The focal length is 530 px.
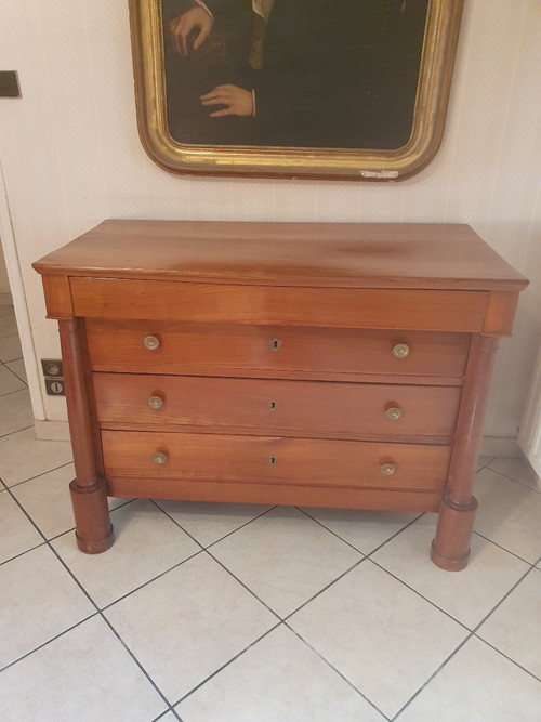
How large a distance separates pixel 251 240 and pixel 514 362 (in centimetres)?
103

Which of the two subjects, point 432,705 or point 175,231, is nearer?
point 432,705

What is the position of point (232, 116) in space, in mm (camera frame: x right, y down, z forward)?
(-112, -711, 1550)

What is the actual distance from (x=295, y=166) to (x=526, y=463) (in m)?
1.33

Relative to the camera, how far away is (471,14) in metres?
1.44

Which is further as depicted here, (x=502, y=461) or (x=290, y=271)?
(x=502, y=461)

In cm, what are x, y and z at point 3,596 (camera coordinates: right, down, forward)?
(-69, 61, 138)

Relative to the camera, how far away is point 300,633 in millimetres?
1295

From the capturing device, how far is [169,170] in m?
1.62

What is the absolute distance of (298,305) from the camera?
1218 mm

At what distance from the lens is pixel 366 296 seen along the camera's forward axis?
120 cm

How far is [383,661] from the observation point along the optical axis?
1.23m

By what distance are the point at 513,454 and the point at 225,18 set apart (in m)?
1.71

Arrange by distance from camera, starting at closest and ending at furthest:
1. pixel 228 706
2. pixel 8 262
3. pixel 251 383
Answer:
pixel 228 706, pixel 251 383, pixel 8 262

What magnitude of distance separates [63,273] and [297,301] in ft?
1.77

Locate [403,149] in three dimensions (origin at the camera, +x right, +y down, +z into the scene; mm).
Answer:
(390, -620, 1566)

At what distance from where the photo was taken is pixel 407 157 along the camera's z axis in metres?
1.57

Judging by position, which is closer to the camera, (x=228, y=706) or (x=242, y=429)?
(x=228, y=706)

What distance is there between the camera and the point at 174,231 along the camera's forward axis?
1.54 m

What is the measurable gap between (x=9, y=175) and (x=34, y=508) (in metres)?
1.06

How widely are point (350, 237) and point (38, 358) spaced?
1.19 m

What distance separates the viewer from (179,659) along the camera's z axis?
4.03 ft

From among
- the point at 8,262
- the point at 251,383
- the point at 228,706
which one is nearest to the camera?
the point at 228,706
